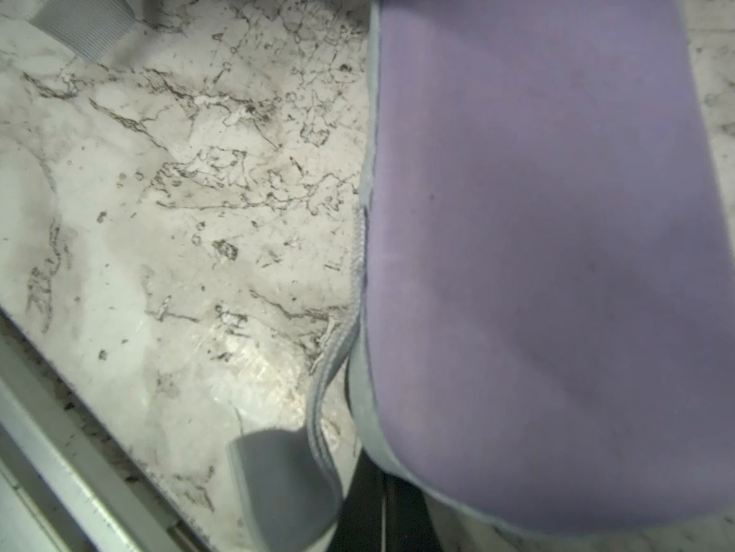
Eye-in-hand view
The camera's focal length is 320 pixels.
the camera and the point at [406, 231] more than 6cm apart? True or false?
True.
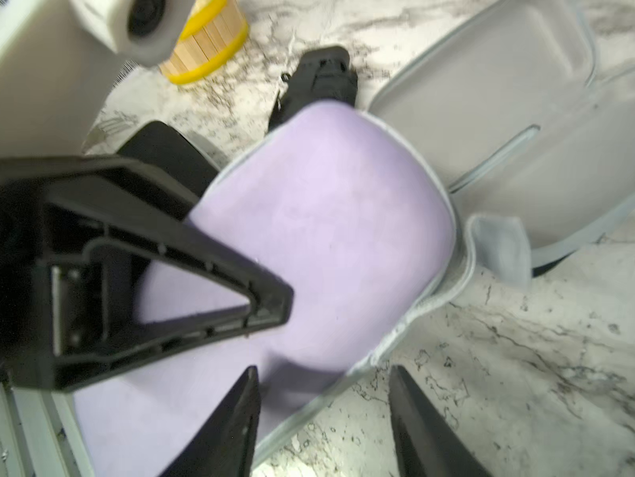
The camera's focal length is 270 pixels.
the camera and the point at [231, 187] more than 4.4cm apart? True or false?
True.
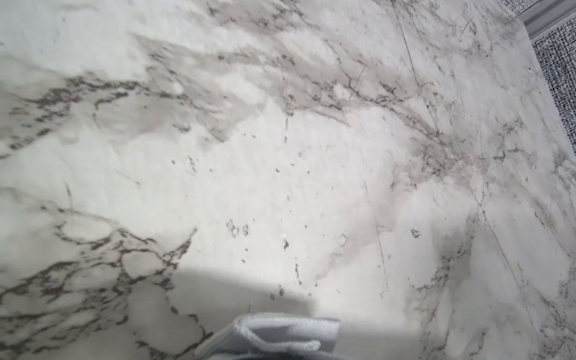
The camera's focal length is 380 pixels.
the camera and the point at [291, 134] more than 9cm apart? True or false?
True.
